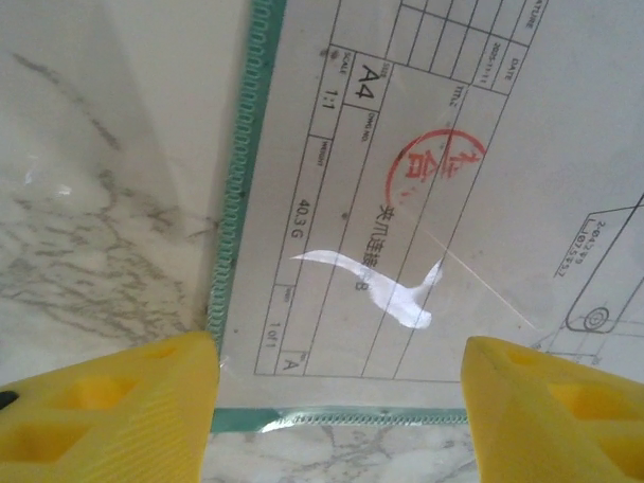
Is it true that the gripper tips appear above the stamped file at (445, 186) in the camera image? no
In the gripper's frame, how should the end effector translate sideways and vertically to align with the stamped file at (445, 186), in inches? 0.9 inches to the right and 1.3 inches up
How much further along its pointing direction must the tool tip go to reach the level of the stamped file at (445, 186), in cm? 1.9 centimetres
